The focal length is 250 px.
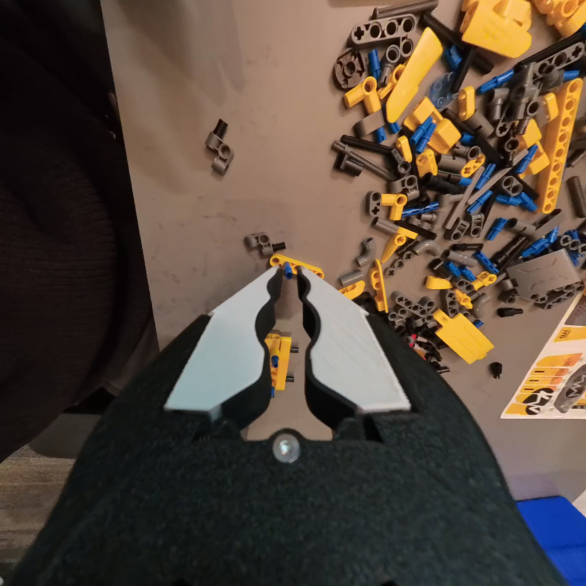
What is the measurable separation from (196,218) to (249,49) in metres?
0.092

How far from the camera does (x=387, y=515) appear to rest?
43 millimetres

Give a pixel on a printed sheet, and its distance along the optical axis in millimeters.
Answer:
[545, 374], 239 millimeters

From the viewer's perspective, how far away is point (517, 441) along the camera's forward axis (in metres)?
0.283

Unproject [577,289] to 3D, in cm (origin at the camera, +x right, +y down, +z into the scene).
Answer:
(22.4, -0.3, 19.3)

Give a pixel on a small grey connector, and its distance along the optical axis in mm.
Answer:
(261,242), 161 mm

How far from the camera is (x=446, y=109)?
0.137 metres

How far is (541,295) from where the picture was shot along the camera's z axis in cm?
19.0

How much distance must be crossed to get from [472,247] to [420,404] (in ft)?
0.511

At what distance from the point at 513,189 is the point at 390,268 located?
8.9cm

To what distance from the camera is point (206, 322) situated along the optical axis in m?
0.092

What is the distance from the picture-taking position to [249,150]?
14.4cm

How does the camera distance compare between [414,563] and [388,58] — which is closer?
[414,563]

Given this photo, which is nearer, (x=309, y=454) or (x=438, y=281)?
(x=309, y=454)

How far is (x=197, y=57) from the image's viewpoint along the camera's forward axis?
0.125m

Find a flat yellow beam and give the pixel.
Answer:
[296,265]

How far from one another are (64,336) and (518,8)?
33.2 centimetres

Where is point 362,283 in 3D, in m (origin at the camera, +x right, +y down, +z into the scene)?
(0.051, -0.007, 0.183)

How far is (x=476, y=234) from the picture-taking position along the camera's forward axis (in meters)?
0.167
